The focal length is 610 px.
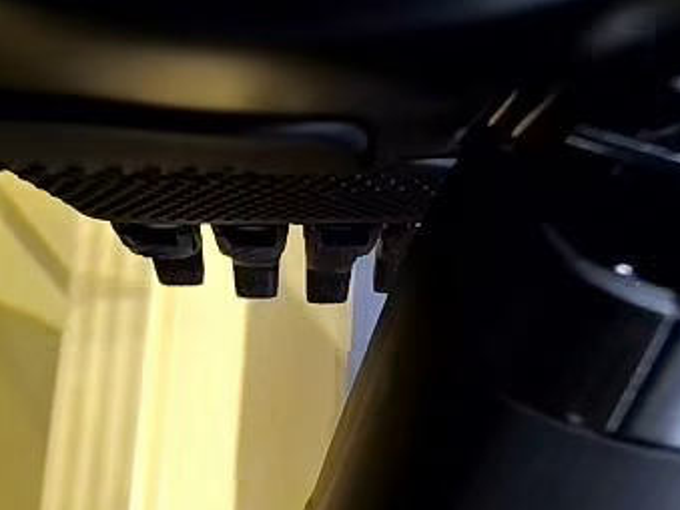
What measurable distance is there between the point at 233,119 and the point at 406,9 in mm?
18

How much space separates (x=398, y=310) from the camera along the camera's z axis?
0.067 m

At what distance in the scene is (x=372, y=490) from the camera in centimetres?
6.5

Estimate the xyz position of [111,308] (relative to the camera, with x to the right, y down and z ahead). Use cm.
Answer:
(-11.1, 2.6, 29.0)

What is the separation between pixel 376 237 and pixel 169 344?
179 mm

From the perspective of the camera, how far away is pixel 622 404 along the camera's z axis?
0.181 feet

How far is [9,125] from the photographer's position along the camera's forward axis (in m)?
0.061

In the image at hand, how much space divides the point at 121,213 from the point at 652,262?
77 mm

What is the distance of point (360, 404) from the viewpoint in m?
0.069

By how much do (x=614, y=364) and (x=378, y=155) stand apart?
0.098 feet

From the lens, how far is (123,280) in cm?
29.2

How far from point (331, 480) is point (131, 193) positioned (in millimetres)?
50

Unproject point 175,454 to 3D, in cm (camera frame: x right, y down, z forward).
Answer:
(-7.8, 9.5, 27.6)

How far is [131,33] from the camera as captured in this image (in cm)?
5.1

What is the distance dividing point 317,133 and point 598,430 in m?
0.038

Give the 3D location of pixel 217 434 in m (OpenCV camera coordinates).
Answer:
(-0.066, 0.098, 0.317)

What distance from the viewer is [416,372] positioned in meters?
0.062

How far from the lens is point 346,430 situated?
72mm
